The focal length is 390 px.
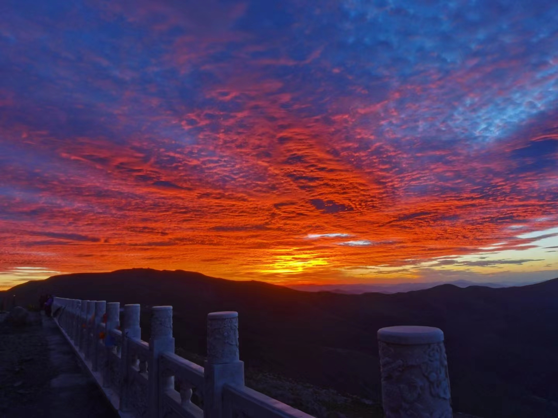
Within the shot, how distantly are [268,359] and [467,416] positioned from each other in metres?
23.1

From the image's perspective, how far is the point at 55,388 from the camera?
11273 millimetres

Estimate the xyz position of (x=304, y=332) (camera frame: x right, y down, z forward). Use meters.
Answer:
(5.18, 24.88, 77.94)

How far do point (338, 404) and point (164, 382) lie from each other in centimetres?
2677

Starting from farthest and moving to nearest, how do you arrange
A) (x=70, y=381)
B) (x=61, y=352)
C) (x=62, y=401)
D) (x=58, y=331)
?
1. (x=58, y=331)
2. (x=61, y=352)
3. (x=70, y=381)
4. (x=62, y=401)

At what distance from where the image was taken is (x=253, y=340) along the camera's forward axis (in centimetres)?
6041

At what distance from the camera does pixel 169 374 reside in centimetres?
643

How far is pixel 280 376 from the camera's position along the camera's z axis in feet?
125

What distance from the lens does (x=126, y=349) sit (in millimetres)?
8695

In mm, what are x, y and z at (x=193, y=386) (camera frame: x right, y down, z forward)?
(-1171, 2425, 5293)

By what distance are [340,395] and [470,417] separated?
51.9 feet

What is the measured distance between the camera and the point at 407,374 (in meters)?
2.17

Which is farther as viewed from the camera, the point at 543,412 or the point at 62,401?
the point at 543,412

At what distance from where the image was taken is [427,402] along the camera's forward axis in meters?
2.15

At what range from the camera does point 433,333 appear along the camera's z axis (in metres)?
2.22

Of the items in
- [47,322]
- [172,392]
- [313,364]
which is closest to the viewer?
[172,392]

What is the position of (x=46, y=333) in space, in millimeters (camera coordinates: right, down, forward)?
(-14830, 7915, 24719)

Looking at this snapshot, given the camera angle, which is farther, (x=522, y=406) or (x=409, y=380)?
(x=522, y=406)

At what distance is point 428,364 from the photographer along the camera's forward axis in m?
2.19

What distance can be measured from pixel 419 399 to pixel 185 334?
53.9m

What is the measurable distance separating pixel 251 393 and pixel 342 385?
49.8 metres

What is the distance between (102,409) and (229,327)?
682 centimetres
